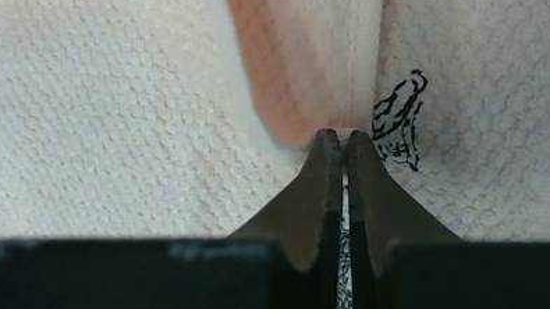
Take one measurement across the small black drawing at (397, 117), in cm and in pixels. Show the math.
True span ≈ 2.2 cm
Edges: (393, 161), (402, 81)
Span in pixels = √((402 − 393)² + (161 − 81)²) = 81 px
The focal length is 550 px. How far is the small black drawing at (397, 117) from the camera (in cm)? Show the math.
Depth = focal length × true span ÷ span in pixels = 550 × 2.2 ÷ 81 = 14.9 cm
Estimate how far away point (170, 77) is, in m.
0.172
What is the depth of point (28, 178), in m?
0.202
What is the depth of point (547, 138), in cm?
13.6
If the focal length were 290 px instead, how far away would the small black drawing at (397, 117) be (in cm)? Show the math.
Depth = focal length × true span ÷ span in pixels = 290 × 2.2 ÷ 81 = 7.9 cm
